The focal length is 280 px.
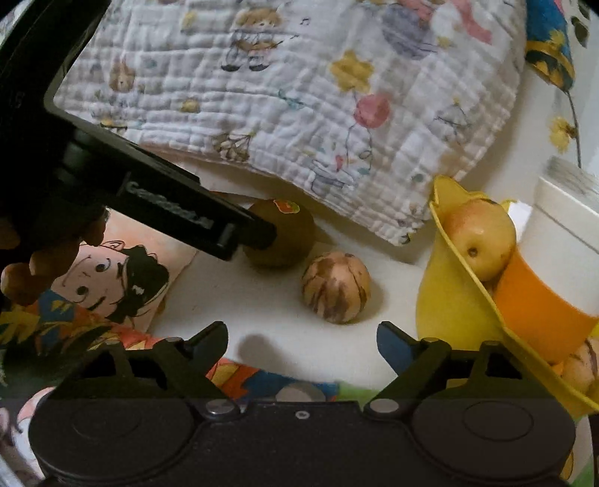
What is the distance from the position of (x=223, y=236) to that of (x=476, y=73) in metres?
0.191

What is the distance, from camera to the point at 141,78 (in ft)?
0.559

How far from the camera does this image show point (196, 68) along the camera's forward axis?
0.168 meters

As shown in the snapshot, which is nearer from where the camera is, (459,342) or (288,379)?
(459,342)

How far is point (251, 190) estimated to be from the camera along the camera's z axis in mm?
243

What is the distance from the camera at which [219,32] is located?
0.491ft

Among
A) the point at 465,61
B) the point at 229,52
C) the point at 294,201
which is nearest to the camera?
the point at 465,61

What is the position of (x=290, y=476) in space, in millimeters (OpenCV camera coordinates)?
(-2, 37, 37)

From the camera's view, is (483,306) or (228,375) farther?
(228,375)

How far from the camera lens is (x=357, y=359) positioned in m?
0.180

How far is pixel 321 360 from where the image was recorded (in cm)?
17.5

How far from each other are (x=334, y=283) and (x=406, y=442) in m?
0.140

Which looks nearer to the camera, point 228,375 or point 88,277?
point 228,375

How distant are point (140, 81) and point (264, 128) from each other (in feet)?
0.402

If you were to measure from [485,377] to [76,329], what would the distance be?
223 millimetres

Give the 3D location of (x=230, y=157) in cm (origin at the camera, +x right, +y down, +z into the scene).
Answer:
(-5.9, -8.0, 21.0)

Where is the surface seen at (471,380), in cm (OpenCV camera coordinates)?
(4.6, 3.3, 6.1)

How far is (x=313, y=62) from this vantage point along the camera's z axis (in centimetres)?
15.7

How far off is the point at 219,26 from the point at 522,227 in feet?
0.879

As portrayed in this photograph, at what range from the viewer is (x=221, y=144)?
203 millimetres

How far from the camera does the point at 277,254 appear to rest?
21.6 centimetres

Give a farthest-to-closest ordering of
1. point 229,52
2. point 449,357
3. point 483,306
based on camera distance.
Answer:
point 229,52 > point 483,306 > point 449,357

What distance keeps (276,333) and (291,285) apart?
0.048 m
